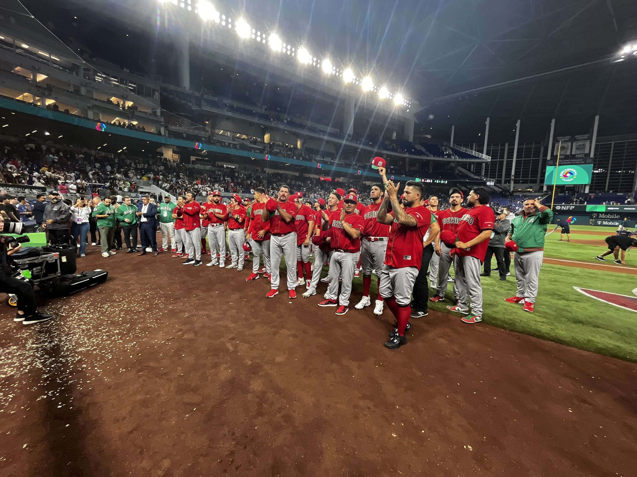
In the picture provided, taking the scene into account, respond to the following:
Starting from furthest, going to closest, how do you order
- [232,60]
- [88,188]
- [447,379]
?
[232,60] > [88,188] > [447,379]

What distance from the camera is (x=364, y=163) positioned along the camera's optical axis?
145 feet

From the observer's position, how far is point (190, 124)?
89.1 feet

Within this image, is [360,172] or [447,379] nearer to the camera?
[447,379]

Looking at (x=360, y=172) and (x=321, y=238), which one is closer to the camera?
(x=321, y=238)

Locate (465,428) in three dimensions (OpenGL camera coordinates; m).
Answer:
(1.27, -1.64, -2.15)

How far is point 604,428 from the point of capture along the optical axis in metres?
2.16

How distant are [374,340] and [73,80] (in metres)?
32.4

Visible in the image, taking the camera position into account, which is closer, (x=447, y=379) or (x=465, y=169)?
(x=447, y=379)

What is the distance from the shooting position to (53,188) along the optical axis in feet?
48.4

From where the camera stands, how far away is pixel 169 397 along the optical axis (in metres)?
2.40

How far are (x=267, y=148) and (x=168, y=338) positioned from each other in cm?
3244

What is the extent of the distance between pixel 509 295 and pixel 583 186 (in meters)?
48.2

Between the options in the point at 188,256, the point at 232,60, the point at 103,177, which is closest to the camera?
the point at 188,256

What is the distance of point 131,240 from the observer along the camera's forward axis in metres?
9.05

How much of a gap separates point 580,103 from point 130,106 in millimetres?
57875

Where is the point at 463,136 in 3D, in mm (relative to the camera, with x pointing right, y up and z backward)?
(29015, 20538, -49938)

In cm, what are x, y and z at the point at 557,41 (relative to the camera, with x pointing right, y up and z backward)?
(2681, 2217, -2795)

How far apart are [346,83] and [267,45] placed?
494 inches

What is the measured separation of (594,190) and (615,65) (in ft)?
62.2

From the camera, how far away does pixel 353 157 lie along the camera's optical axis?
45375mm

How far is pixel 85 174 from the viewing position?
1984 centimetres

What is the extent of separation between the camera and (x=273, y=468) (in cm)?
179
